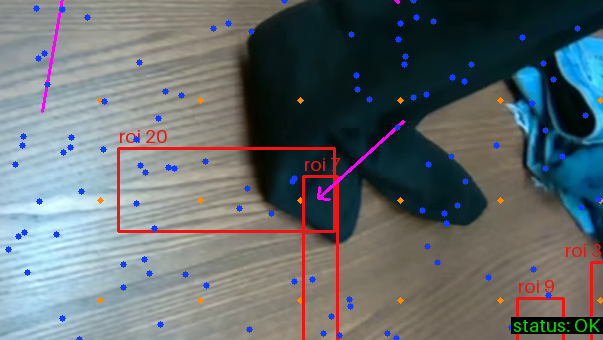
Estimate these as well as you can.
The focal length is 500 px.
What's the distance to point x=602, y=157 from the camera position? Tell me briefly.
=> 652 mm from the camera.
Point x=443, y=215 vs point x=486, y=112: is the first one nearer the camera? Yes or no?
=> yes
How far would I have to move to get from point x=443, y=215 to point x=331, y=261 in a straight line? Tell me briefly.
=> Roughly 151 mm in a straight line.
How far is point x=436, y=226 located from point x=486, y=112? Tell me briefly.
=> About 183 mm.
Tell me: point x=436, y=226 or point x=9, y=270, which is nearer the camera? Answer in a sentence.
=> Point x=9, y=270 is nearer.
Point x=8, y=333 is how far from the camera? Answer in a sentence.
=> The depth is 292 mm.
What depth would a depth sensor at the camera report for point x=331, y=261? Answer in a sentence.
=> The depth is 453 mm.
